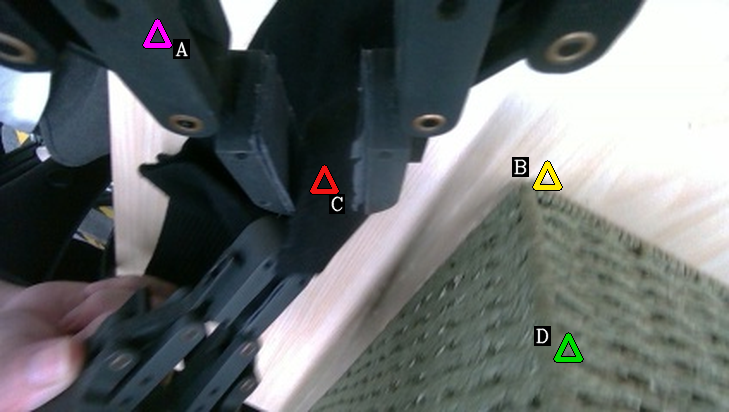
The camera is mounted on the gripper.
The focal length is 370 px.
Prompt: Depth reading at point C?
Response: The depth of point C is 9.3 centimeters.

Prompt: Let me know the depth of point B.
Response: The z-distance from the camera to point B is 16.0 centimeters.

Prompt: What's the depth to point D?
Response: The distance between the lens and point D is 10.3 centimeters.

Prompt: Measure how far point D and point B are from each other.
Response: The segment joining point D and point B has a length of 8.0 centimeters.

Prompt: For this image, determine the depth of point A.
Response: The image puts point A at a depth of 4.9 centimeters.

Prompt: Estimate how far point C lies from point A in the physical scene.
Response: Straight-line distance, point A to point C: 5.0 centimeters.

